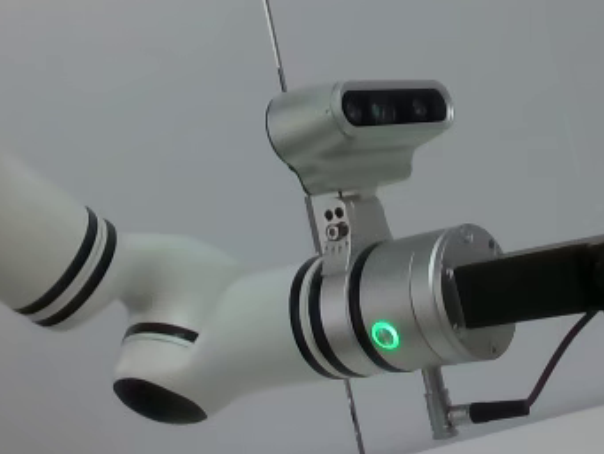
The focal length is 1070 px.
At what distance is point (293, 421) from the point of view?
837 mm

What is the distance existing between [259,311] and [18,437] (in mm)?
376

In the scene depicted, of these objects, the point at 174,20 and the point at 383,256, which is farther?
the point at 174,20

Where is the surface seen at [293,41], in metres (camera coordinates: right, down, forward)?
(-0.007, -0.142, 0.814)

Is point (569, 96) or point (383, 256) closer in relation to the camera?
point (383, 256)

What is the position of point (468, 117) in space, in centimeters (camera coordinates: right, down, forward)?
(13.1, -8.5, 83.3)

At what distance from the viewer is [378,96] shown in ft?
1.570

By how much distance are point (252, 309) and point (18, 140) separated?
353mm

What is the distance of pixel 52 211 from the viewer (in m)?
0.518

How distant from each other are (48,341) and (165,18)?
0.839 ft

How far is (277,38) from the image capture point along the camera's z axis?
0.813m

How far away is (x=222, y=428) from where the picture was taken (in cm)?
83.3

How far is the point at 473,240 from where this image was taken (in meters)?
0.462

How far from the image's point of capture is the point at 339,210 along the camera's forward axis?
0.496m

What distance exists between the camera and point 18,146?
2.625 ft

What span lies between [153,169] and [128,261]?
27.8cm

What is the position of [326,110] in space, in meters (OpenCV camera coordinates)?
(0.011, -0.050, 0.459)

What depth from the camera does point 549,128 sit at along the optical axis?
84.1 cm

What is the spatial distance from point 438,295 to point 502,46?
0.437 meters

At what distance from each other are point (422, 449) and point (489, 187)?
210mm

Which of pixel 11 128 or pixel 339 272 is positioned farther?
pixel 11 128
